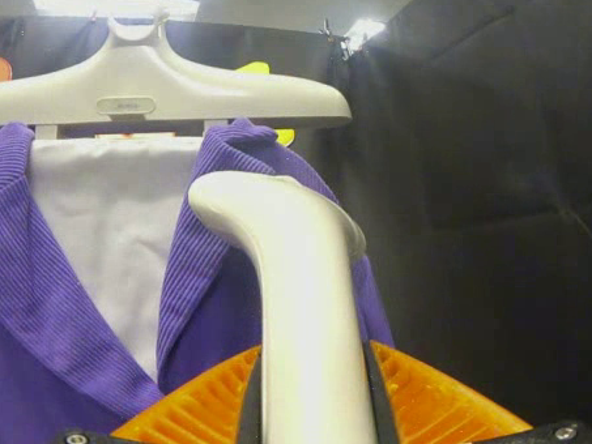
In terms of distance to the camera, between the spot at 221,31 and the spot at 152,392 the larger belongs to the spot at 221,31.
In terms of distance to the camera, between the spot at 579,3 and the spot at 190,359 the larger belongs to the spot at 579,3.
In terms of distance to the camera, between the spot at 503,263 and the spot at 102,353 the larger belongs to the spot at 503,263.
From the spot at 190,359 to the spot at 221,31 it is 1172 mm.
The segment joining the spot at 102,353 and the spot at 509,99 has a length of 706 mm.
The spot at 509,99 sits 636 mm from the camera.
